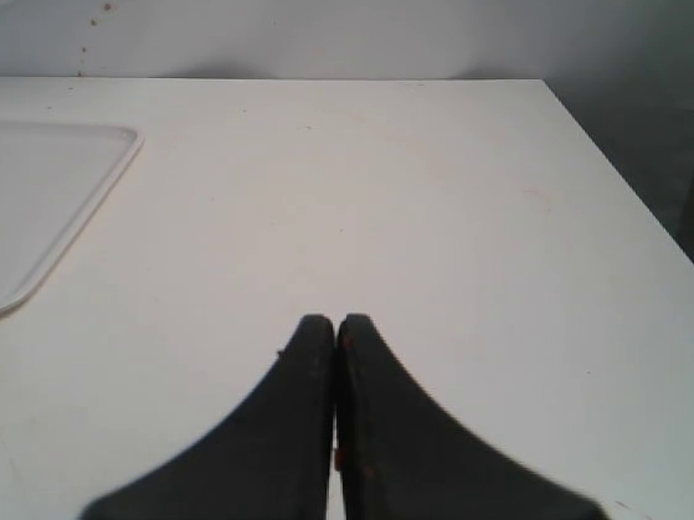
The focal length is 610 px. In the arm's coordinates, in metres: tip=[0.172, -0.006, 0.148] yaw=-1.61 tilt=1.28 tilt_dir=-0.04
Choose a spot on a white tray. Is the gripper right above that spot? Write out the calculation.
White tray: pixel (16, 212)
Spot straight below the gripper: below the picture
Offset right in the picture ≈ -0.233 m
Offset up in the picture ≈ 0.306 m
Picture right, in the arm's axes = (cos(yaw), sin(yaw)) = (cos(-1.61), sin(-1.61)) = (-0.039, -0.999)
Picture up, in the arm's axes = (-sin(yaw), cos(yaw)) = (0.999, -0.039)
Move = offset right × picture right + offset up × picture up = -0.233 × (-0.039, -0.999) + 0.306 × (0.999, -0.039) = (0.315, 0.221) m
New position = tip + move = (0.172, -0.006) + (0.315, 0.221) = (0.487, 0.215) m
Distance to move = √(0.315² + 0.221²) = 0.385 m
Lined up (within 0.02 m)? 0.385 ≥ 0.02, so no
